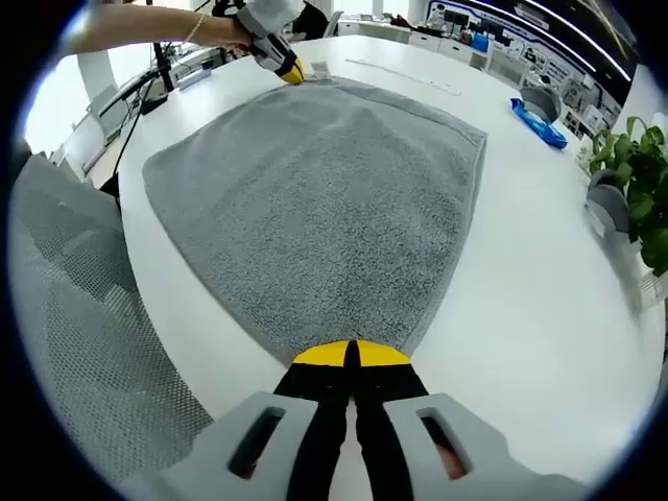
<question>I'm trying to figure out how much farther back the point at x=371, y=159 is than the point at x=257, y=401. Any idea? In mm, please. Tell me briefly.</question>
<answer>139 mm more distance.</answer>
<question>From this vantage point, how far off is the point at x=209, y=191? In mm, please. Tell me briefly.</question>
<answer>Estimated at 176 mm.</answer>
<question>Can you tell how far the point at x=464, y=251 is from the camera? In mm, please. Tell me briefly.</question>
<answer>155 mm from the camera.</answer>
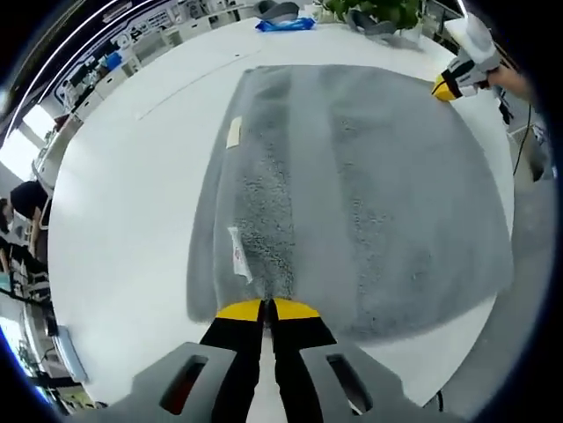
<question>I'm trying to figure out how much farther back the point at x=351, y=155 is than the point at x=332, y=307. Any idea? In mm, please. Tell me briefly.</question>
<answer>34 mm more distance.</answer>
<question>From this vantage point, how far off is the point at x=269, y=297? In mm, please. Tell me briefly.</question>
<answer>Estimated at 115 mm.</answer>
<question>Can you tell how far the point at x=181, y=331 is from the camera? In mm, please. Tell me briefly.</question>
<answer>118 mm from the camera.</answer>
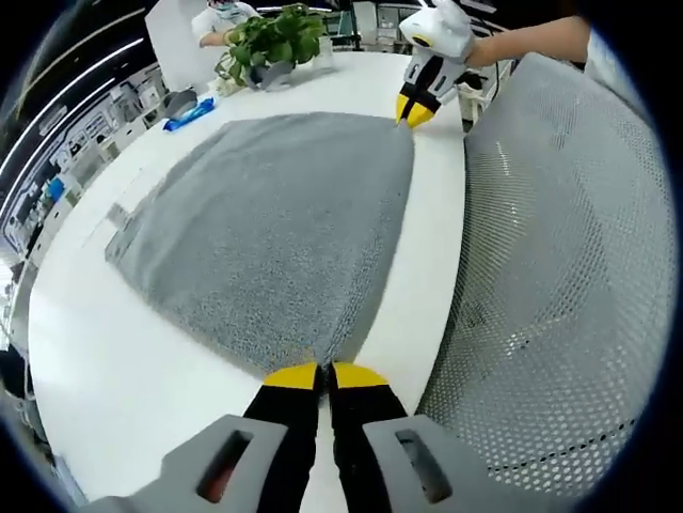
<question>I'm trying to figure out how much farther back the point at x=175, y=167 is than the point at x=215, y=336. Any idea? In mm, please. Tell me briefly.</question>
<answer>152 mm more distance.</answer>
<question>From this vantage point, how far off is the point at x=360, y=386? In mm, please. Tell me briefly.</question>
<answer>Estimated at 83 mm.</answer>
<question>Can you tell how far the point at x=364, y=235 is from the camera? In mm, please. Tell me briefly.</question>
<answer>163 mm from the camera.</answer>
